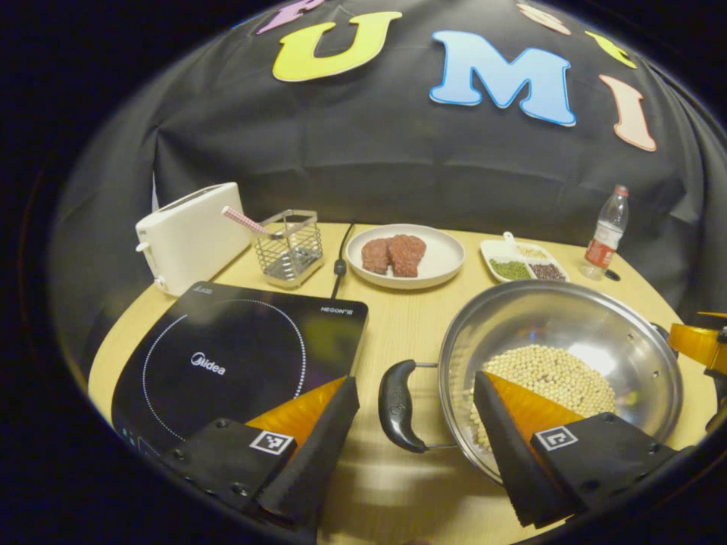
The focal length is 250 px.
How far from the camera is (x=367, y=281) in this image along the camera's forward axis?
1.328 ft

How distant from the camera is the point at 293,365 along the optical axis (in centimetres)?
19.5

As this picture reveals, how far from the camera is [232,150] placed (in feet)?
1.77

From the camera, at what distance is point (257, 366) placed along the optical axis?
193mm

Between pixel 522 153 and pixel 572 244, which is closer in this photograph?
pixel 522 153

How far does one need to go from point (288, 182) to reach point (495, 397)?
643 mm

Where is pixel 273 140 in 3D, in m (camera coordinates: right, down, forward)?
(-0.251, -0.380, 0.510)

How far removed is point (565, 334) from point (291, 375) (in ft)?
1.04

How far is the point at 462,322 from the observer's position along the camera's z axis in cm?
19.5

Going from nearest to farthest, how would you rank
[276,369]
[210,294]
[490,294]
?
[276,369], [490,294], [210,294]

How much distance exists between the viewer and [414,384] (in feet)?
0.74

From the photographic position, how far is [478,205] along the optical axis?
493 mm

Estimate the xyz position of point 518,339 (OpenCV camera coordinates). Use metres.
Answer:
(0.178, 0.091, 0.231)

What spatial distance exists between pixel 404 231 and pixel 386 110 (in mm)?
323

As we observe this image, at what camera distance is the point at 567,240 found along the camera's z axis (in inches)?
18.60

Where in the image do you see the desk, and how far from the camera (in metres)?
(409, 318), 0.324 metres

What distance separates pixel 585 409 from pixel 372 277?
35.4 centimetres

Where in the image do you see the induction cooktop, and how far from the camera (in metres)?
(235, 363), 0.195 metres

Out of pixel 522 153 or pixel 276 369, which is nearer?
pixel 276 369
